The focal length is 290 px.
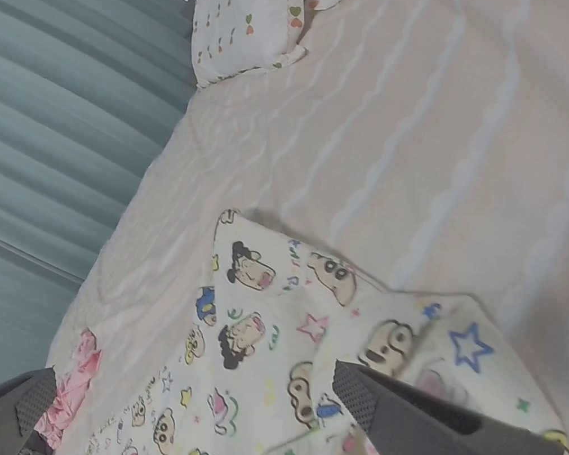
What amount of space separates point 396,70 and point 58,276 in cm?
187.7

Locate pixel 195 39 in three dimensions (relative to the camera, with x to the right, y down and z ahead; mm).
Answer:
(-277, -675, 899)

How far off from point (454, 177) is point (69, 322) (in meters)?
1.460

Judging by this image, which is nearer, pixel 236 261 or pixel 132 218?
pixel 236 261

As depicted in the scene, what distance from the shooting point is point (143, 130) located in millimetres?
1355

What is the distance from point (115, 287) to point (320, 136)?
68.9 cm

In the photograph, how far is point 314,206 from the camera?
0.308m

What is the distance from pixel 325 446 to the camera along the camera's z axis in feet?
0.565

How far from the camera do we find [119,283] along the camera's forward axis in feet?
2.310

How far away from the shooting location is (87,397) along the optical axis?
1.671ft

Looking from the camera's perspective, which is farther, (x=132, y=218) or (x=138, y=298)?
(x=132, y=218)

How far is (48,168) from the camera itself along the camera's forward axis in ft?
3.766

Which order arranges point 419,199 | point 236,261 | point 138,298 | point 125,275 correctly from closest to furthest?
point 419,199
point 236,261
point 138,298
point 125,275

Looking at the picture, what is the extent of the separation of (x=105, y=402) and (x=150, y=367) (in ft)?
0.610

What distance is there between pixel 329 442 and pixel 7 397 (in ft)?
0.625

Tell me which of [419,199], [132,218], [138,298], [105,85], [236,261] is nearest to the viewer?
[419,199]

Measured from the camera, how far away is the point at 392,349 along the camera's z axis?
0.170 meters

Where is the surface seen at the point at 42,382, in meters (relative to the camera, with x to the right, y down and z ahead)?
(-0.068, 0.048, 0.060)

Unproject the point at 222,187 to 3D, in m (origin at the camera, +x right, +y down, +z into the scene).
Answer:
(-0.102, -0.067, 0.485)

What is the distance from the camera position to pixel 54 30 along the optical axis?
933 millimetres

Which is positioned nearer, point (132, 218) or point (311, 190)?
point (311, 190)

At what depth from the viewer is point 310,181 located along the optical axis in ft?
1.082

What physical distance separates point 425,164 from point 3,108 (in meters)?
1.690
